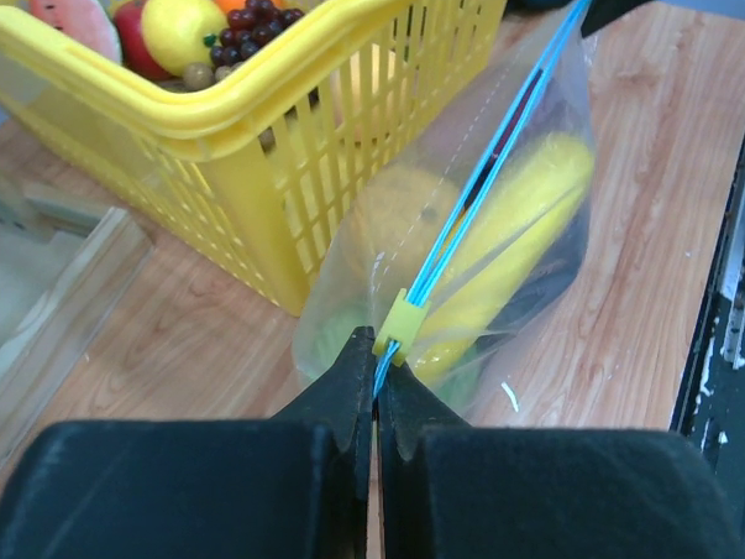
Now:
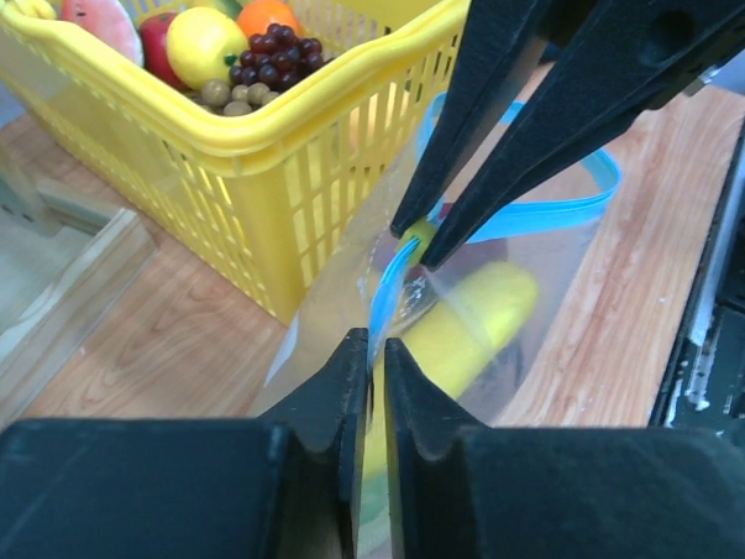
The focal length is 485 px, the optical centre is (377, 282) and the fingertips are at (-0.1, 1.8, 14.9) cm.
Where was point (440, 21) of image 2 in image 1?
out of view
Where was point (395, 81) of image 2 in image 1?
[377, 41]
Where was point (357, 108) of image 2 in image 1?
[337, 72]
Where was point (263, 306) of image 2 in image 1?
[266, 296]
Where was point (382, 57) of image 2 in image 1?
[353, 12]
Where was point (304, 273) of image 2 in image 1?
[302, 258]
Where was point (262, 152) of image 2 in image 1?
[231, 130]
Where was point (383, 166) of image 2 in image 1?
[375, 137]
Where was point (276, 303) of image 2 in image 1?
[276, 292]
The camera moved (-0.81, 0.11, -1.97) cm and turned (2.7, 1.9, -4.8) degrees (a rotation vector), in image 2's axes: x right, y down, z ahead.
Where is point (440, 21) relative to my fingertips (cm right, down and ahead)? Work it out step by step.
Same point in image 1: out of view, so can't triangulate
Depth by eye ≈ 22.8 cm
Right of the camera = (x - centre x) * depth / focal length = (440 - 377) * 22.8 / 485 = 3.0 cm
Down from the camera = (y - centre y) * depth / focal length = (21 - 282) * 22.8 / 485 = -12.3 cm
From the fingertips = (right, down, depth) - fingertips = (3.0, -12.3, 22.8) - (-0.1, 1.8, 14.9) = (3.1, -14.1, 7.9) cm
Would the fingertips close on that exact spot? no
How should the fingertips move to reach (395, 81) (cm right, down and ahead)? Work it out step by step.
Same point in image 1: (377, 41)
Lens distortion: small
Corrected for the turn = (377, 41) rotated by (-2.7, -1.9, 4.8) degrees = (380, 69)
Shift in x = 380 - 395 = -15 px
Pixels from centre = 380 - 377 = 3 px
Depth = (focal length * move right - pixels from centre * move ahead) / shift = (485 * (-0.81) - 3 * (-1.97)) / (-15) = (-392.85 - (-5.91)) / (-15) = -386.94 / (-15) = 25.8 cm
Right of the camera = (x - centre x) * depth / focal length = (395 - 377) * 25.8 / 485 = 1.0 cm
Down from the camera = (y - centre y) * depth / focal length = (81 - 282) * 25.8 / 485 = -10.7 cm
From the fingertips = (right, down, depth) - fingertips = (1.0, -10.7, 25.8) - (-0.1, 1.8, 14.9) = (1.1, -12.5, 10.9) cm
Would the fingertips close on that exact spot? no
